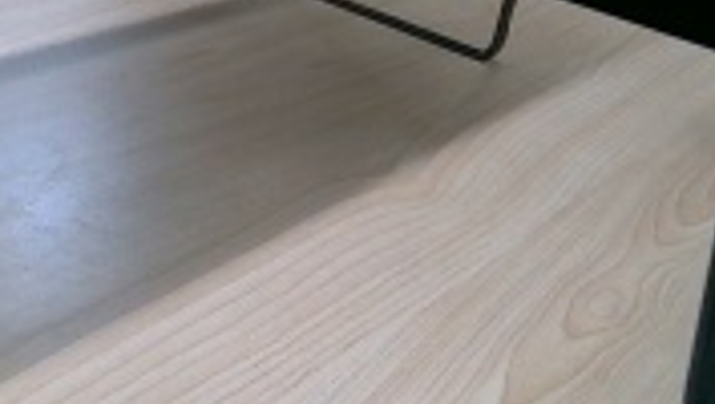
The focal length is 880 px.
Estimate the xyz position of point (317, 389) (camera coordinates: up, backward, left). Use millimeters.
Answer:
(-78, -369, 18)

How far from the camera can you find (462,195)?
1.760 ft

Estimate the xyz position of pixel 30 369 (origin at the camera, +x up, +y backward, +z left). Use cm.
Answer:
(-6.9, -34.2, 13.3)

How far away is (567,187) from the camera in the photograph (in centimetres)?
57.0

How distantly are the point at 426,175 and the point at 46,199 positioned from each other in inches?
9.01

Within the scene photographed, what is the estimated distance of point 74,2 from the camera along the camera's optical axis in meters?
0.701

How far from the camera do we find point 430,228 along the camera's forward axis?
1.638ft

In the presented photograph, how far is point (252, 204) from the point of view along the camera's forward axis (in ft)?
1.585

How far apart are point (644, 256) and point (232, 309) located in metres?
0.239

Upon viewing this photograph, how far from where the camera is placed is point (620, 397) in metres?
0.406

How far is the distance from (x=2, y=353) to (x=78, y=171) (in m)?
0.155

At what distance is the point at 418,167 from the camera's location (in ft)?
1.824

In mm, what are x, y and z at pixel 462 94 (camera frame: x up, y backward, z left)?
(78, -667, -73)

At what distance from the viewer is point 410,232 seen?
490 millimetres

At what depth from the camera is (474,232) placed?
50.3 centimetres
